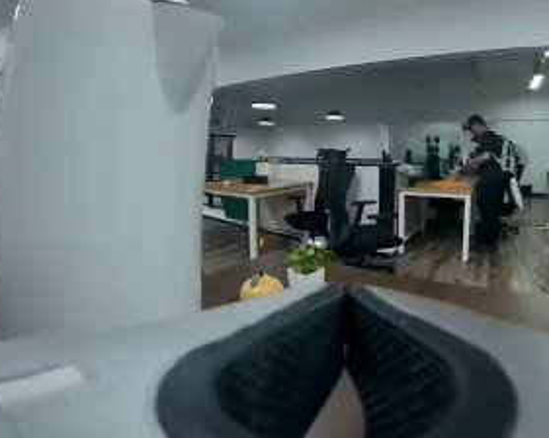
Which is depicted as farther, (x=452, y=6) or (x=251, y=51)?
(x=251, y=51)

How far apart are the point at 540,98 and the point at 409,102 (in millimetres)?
2828

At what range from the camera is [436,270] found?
2577 mm

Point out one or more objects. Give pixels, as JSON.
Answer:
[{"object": "kettle", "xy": [104, 157]}]

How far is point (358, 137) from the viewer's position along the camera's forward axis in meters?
5.290

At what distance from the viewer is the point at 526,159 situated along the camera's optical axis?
452.0 centimetres

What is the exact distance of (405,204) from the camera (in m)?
3.197

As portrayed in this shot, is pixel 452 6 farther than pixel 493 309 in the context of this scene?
Yes

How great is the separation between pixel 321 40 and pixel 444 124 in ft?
10.567

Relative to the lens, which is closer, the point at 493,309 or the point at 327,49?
the point at 493,309

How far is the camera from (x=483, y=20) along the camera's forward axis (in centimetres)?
189.6

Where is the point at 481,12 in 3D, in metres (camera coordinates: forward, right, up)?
(1.884, 1.923, 1.909)

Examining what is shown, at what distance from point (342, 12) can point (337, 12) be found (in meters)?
0.084

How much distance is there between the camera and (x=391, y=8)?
8.052ft

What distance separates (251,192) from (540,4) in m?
3.354

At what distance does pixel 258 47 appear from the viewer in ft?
12.306

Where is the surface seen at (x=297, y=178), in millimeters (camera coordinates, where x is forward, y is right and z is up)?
(3598, 276, 479)

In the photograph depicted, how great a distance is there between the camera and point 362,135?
17.188 feet
